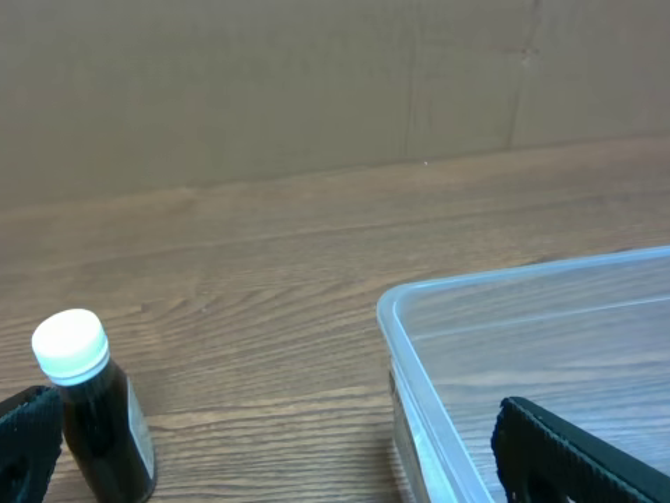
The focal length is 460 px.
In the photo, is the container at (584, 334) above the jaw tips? Yes.
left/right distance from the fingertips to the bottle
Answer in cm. 7.9 cm left.
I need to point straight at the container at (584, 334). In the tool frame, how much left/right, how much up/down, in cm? 18.2 cm right; 8.8 cm down.
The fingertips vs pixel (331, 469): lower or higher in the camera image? Higher.
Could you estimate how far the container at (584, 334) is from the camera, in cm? Roughly 26.6 cm.
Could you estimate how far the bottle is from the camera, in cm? Roughly 20.8 cm.
